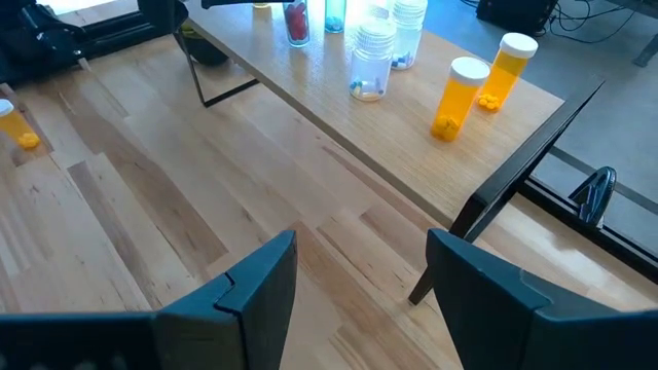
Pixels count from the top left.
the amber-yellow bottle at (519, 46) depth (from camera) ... 25.2 centimeters
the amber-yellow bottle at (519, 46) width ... 2.3 centimeters
